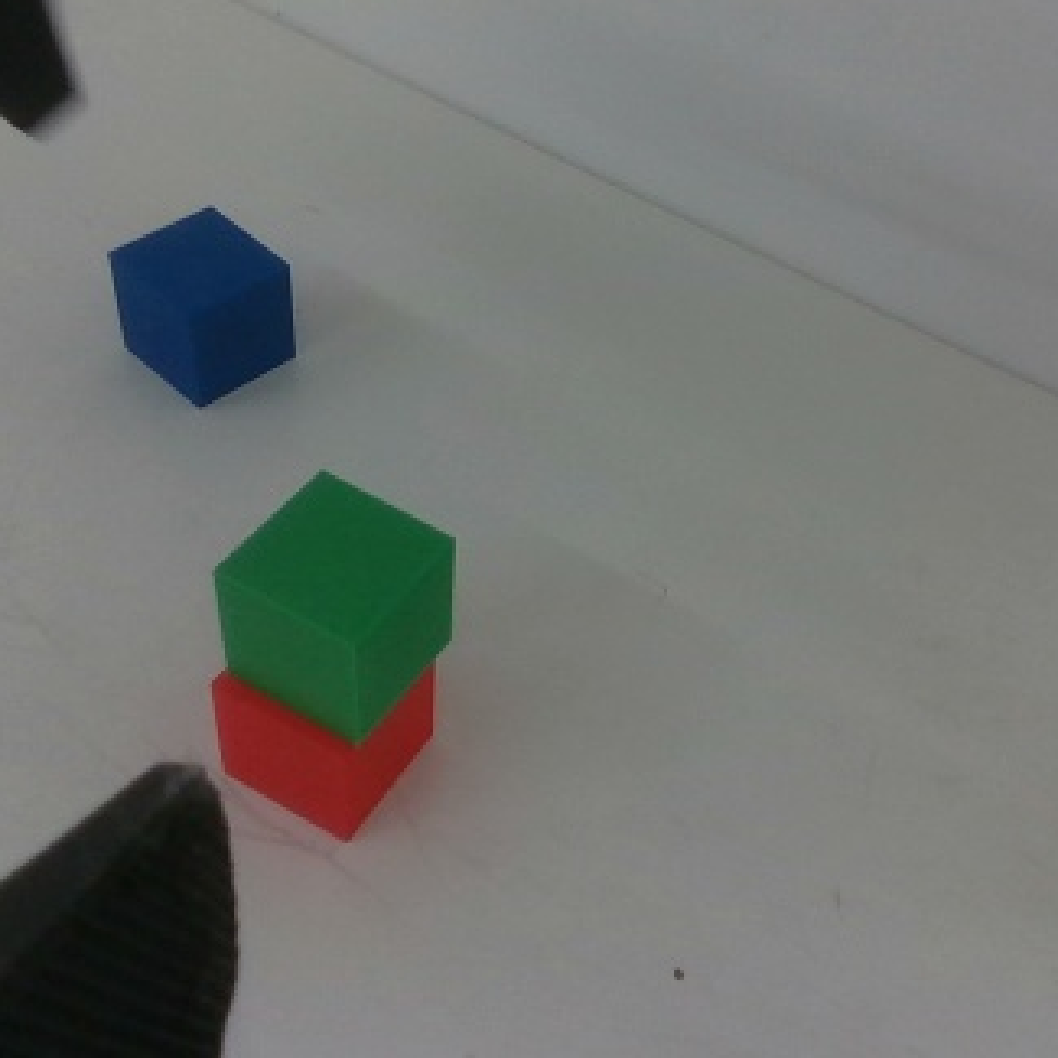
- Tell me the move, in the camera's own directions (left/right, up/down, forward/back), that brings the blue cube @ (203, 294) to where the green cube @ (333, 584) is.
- right: 84 millimetres, then down: 104 millimetres, then back: 169 millimetres
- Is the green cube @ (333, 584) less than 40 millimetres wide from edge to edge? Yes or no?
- no
